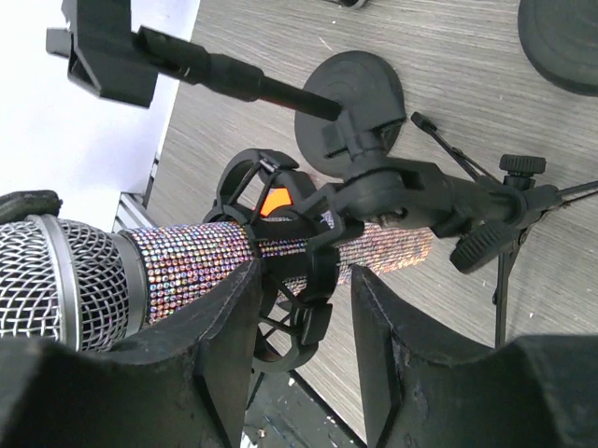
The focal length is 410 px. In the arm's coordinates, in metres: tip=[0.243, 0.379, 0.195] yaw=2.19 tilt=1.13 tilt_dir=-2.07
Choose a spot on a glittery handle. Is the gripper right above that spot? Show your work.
Glittery handle: at (192, 254)
Going straight down, the gripper lands at: (480, 263)
Error right in the image ~ -0.017 m
Error up in the image ~ 0.006 m
Image right, in the arm's axes = (cos(yaw), sin(yaw)) = (cos(2.19), sin(2.19)) = (-0.580, 0.814)
Image up, in the arm's axes = (-sin(yaw), cos(yaw)) = (-0.814, -0.580)
Move = error right * image right + error up * image up = -0.017 * (-0.580, 0.814) + 0.006 * (-0.814, -0.580) = (0.005, -0.017) m
New position = tip + move = (0.243, 0.379) + (0.005, -0.017) = (0.248, 0.362) m
Distance to move = sqrt(0.005**2 + (-0.017)**2) = 0.018 m
Lined up (within 0.02 m)? 0.018 < 0.02, so yes
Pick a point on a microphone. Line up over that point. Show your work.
Microphone: at (58, 280)
Going straight down, the gripper lands at: (480, 263)
Error right in the image ~ -0.011 m
Error up in the image ~ 0.000 m
Image right, in the arm's axes = (cos(yaw), sin(yaw)) = (cos(2.19), sin(2.19)) = (-0.580, 0.814)
Image up, in the arm's axes = (-sin(yaw), cos(yaw)) = (-0.814, -0.580)
Move = error right * image right + error up * image up = -0.011 * (-0.580, 0.814) + 0.000 * (-0.814, -0.580) = (0.006, -0.009) m
New position = tip + move = (0.243, 0.379) + (0.006, -0.009) = (0.249, 0.370) m
Distance to move = sqrt(0.006**2 + (-0.009)**2) = 0.011 m
Lined up already (within 0.02 m)? 0.011 < 0.02, so yes
